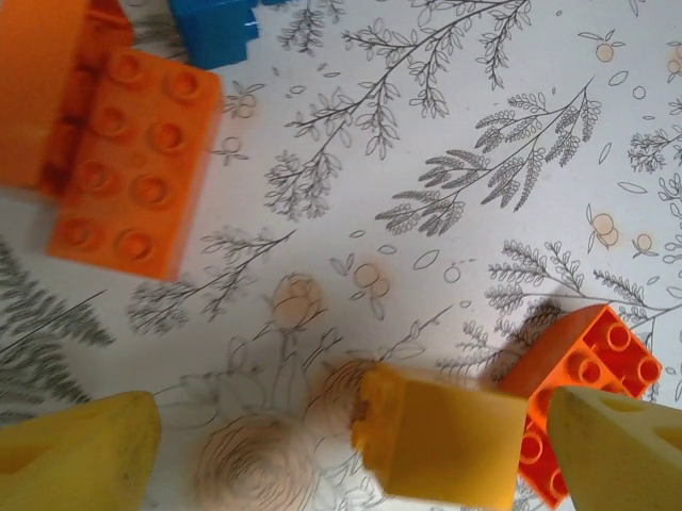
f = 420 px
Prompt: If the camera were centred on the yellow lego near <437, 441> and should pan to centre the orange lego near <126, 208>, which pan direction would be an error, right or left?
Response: right

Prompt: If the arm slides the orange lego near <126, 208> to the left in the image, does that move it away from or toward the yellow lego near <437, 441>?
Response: away from

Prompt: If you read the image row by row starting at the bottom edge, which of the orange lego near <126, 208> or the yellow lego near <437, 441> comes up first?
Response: the yellow lego

